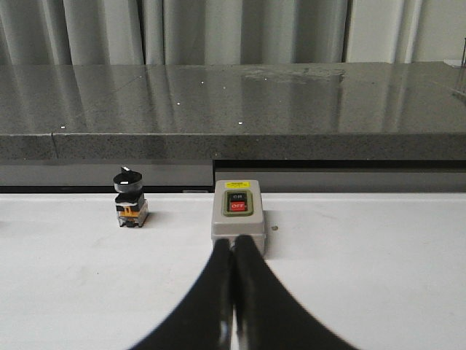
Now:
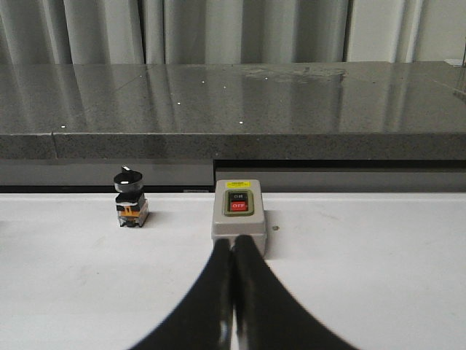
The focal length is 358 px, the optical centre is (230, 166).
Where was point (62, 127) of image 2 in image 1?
[62, 127]
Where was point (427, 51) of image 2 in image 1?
[426, 52]
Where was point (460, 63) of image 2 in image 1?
[459, 64]
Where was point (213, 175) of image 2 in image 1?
[213, 175]
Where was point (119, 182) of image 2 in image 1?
[119, 182]
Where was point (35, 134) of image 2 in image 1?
[35, 135]
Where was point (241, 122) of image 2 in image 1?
[240, 123]
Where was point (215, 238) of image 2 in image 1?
[214, 238]
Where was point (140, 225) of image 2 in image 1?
[140, 225]
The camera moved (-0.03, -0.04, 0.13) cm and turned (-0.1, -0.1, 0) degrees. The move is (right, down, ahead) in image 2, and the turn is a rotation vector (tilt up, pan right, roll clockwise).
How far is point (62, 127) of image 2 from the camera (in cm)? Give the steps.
In image 1: (62, 127)
Lens distortion: small
Without the rotation = (62, 127) rotated by (0.1, 0.1, 0) degrees = (63, 126)
Disparity in x = 63 - 62 = 1 px, too small to triangulate
Estimated depth ≈ 52.8 cm
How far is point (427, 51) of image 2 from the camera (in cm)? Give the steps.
In image 1: (426, 52)
Lens distortion: small
Without the rotation = (426, 52) rotated by (0.1, 0.1, 0) degrees = (427, 51)
Disparity in x = 427 - 427 = 0 px, too small to triangulate
Estimated depth ≈ 104.9 cm
